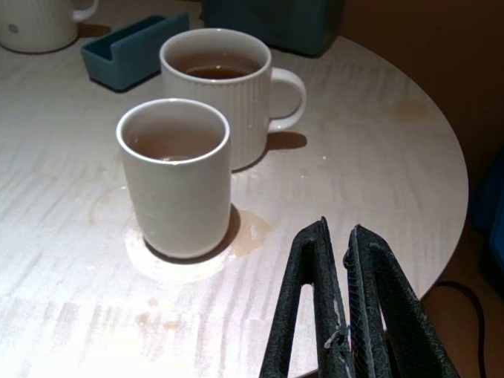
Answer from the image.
For an arm entering from the left edge of the camera's view, which of the ribbed white mug or the cup is first in line?

the ribbed white mug

If this photo were flipped horizontally, which side of the ribbed white mug would the cup appear on, right or left?

left

